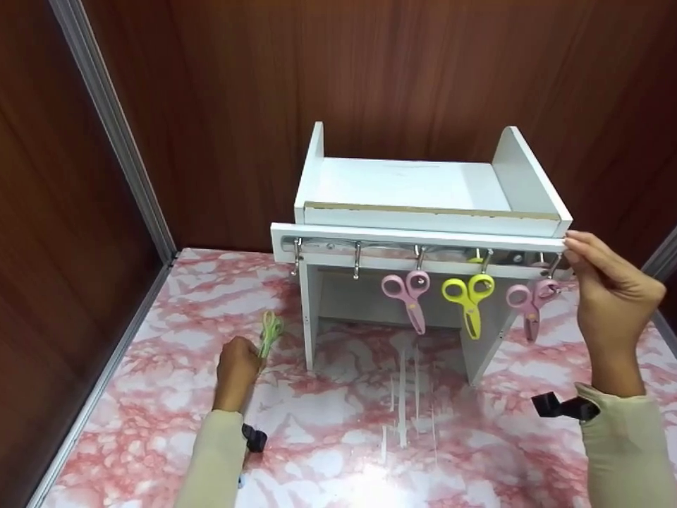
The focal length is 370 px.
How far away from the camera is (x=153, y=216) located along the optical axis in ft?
2.937

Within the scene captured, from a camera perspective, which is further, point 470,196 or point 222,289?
point 222,289

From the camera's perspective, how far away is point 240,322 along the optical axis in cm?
80.5

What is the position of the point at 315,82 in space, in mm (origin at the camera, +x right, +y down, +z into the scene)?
(-42, -306, 665)

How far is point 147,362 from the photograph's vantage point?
2.386 ft

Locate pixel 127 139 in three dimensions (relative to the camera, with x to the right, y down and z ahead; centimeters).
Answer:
(-44.9, -24.4, 75.7)

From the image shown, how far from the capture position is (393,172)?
0.654 meters

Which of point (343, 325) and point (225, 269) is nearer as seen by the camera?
point (343, 325)

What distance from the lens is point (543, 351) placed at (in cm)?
78.0

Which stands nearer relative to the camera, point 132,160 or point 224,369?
point 224,369

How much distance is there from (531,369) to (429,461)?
283 mm

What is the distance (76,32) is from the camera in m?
0.607

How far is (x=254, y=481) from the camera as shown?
58.7cm

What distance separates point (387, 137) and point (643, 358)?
0.663 m

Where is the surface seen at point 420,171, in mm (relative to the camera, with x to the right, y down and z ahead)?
(141, -142, 658)

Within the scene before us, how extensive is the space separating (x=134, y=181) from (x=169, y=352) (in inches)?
15.49

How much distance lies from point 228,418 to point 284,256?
0.261m

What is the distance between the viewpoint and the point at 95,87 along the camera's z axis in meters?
0.667

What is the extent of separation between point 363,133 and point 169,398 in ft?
2.070

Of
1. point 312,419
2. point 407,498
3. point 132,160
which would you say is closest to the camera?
point 407,498

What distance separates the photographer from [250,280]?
0.900 m

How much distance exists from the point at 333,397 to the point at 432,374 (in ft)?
0.658

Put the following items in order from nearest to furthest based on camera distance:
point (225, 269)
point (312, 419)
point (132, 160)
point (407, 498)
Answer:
point (407, 498)
point (312, 419)
point (132, 160)
point (225, 269)
